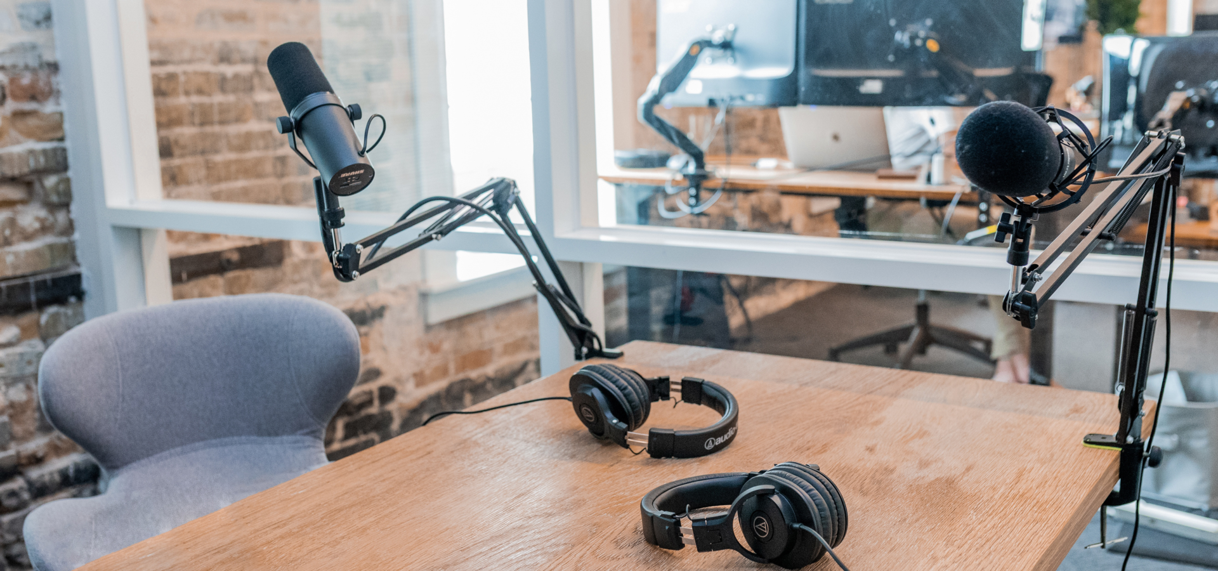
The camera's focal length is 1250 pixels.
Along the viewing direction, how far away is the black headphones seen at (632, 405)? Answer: The depth is 136.5 cm.
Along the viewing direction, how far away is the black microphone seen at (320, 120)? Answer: The depth is 126.4 cm.
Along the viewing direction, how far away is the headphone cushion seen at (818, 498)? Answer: The depth is 108.7 cm.
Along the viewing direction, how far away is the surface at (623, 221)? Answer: The depth is 198.8 cm.
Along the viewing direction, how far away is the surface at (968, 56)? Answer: The depth is 178.4 cm.
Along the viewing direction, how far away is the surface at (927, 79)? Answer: The depth is 182.5 cm.
